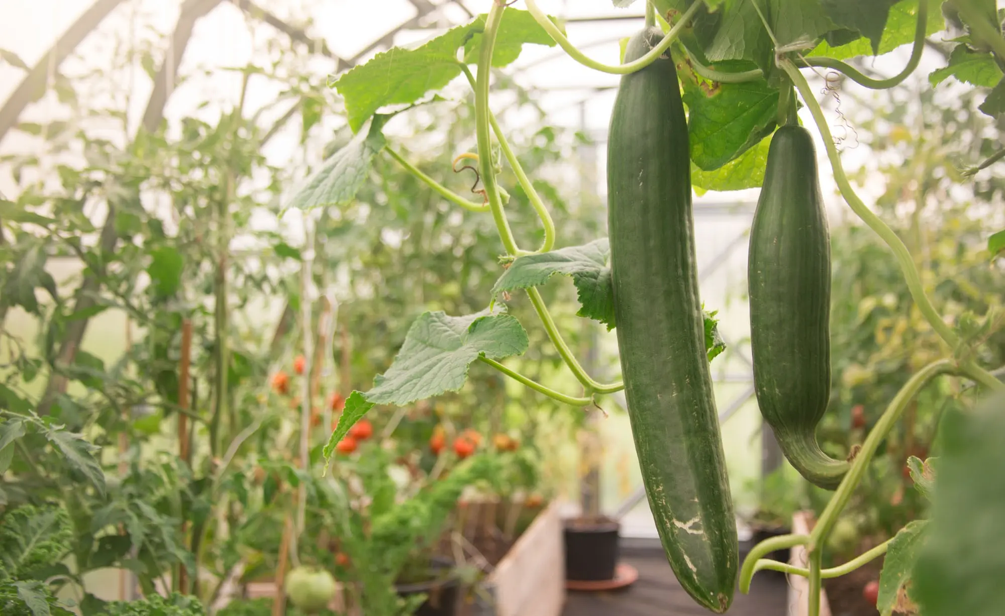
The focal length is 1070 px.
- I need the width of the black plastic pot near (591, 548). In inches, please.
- About 9.2 in.
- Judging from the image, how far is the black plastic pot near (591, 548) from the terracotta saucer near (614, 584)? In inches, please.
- ~6.9 in
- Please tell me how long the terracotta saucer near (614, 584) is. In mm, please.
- Roughly 278 mm at its longest.
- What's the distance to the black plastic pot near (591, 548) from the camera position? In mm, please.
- 3968 mm or so.
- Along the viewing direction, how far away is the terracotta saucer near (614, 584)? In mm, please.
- Around 4016 mm.
